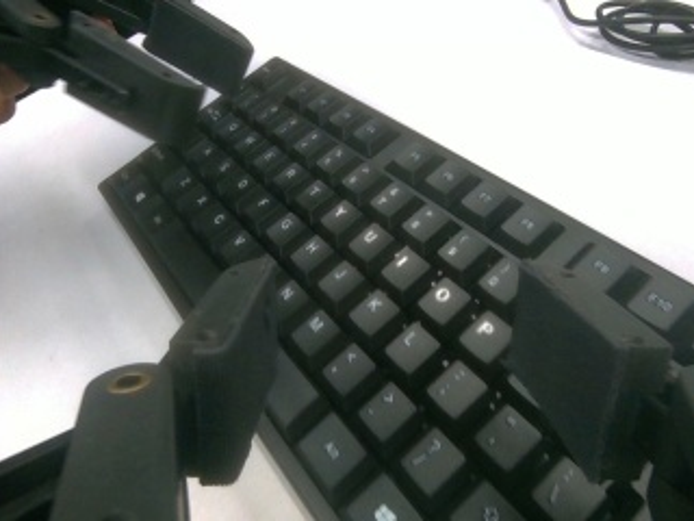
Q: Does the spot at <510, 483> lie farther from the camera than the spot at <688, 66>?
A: No.
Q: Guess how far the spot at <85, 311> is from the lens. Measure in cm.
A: 22
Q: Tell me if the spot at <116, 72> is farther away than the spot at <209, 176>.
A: No.
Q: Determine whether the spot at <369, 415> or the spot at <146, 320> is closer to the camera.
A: spot at <369, 415>
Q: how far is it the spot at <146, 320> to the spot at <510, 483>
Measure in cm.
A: 16
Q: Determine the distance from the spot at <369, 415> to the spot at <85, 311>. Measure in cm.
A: 16
